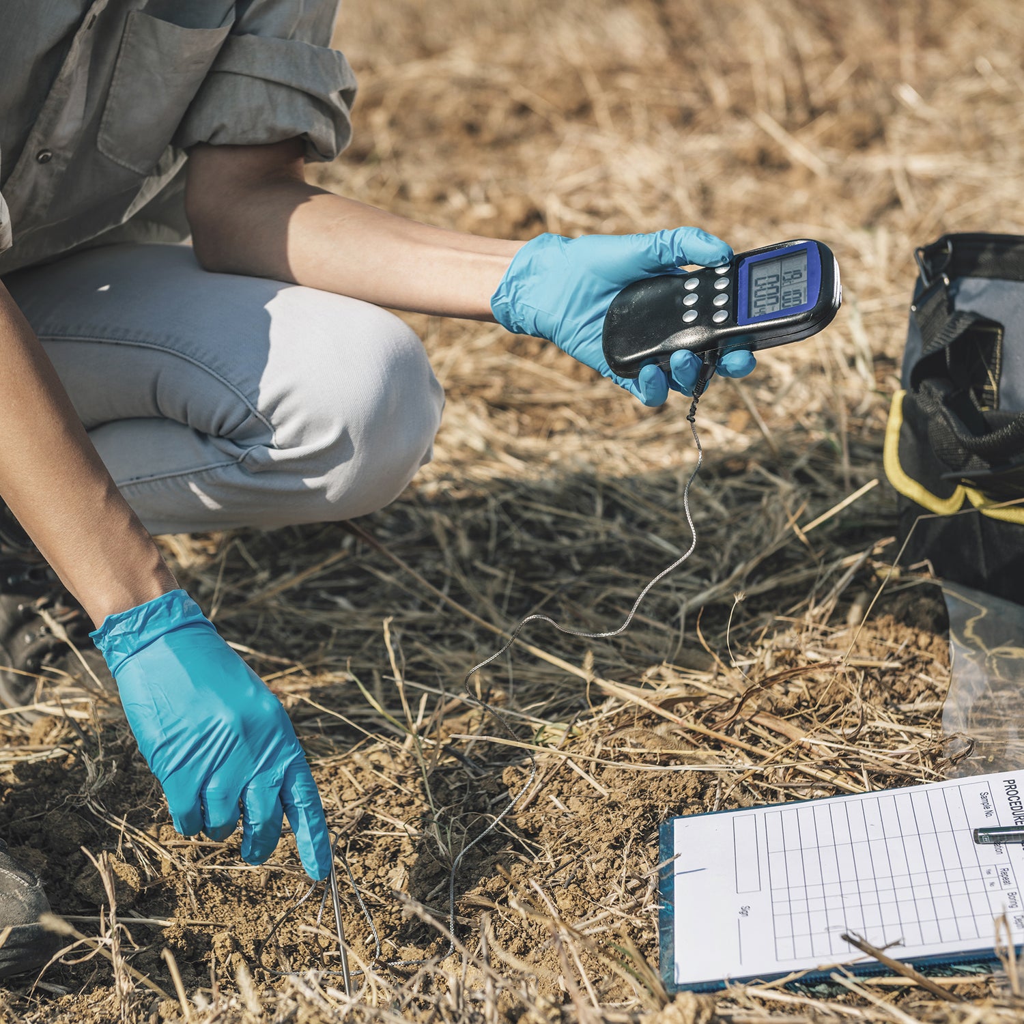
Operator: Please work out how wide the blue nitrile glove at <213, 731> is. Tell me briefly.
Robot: My estimate is 8.2 centimeters.
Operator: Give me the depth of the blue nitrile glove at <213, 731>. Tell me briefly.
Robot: Close to 88.3 centimeters.
